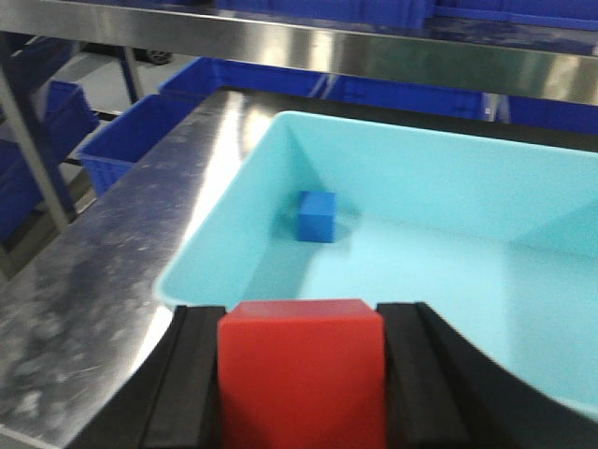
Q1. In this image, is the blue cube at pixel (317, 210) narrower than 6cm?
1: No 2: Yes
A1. 2: Yes

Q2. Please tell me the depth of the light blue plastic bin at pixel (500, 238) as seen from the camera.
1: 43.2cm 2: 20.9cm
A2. 1: 43.2cm

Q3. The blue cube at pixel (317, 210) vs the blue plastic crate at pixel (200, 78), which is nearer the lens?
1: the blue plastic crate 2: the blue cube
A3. 2: the blue cube

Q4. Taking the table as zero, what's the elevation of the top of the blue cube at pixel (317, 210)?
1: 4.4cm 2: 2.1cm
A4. 1: 4.4cm

